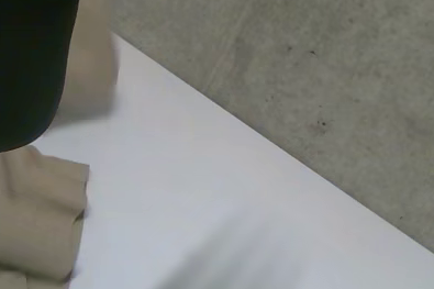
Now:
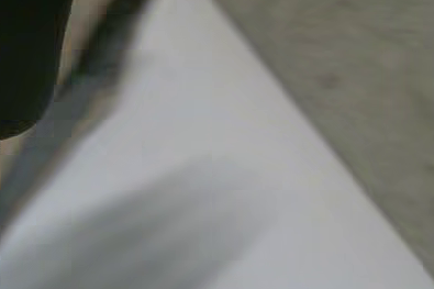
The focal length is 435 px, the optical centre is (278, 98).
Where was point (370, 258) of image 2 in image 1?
[414, 286]
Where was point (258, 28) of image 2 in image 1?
[237, 96]
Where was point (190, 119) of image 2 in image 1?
[209, 213]
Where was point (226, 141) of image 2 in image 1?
[248, 221]
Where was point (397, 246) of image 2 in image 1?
[432, 263]
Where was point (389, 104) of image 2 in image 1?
[381, 132]
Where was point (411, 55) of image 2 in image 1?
[387, 82]
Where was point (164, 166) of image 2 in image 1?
[203, 272]
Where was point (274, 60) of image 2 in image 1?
[261, 122]
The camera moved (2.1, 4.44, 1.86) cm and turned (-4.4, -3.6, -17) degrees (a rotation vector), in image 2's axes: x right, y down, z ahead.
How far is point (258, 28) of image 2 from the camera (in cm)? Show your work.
Same point in image 1: (237, 96)
Lens distortion: small
Corrected for the turn = (237, 96) rotated by (4.4, 3.6, 17) degrees = (271, 55)
Parallax in y = 55 - 28 = 27 px
Pixels from centre = 55 - 98 = -43 px
Depth = (focal length × move down - pixels from centre × move ahead) / parallax = (435 × 4.44 - (-43) × 1.86) / 27 = (1931.4 - (-79.98)) / 27 = 2011.38 / 27 = 74.5 cm
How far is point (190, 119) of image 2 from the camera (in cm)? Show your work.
Same point in image 1: (209, 213)
Lens distortion: small
Corrected for the turn = (209, 213) rotated by (4.4, 3.6, 17) degrees = (212, 157)
Parallax in y = 157 - 119 = 38 px
Pixels from centre = 157 - 98 = 59 px
Depth = (focal length × move down - pixels from centre × move ahead) / parallax = (435 × 4.44 - 59 × 1.86) / 38 = (1931.4 - 109.74) / 38 = 1821.66 / 38 = 47.9 cm
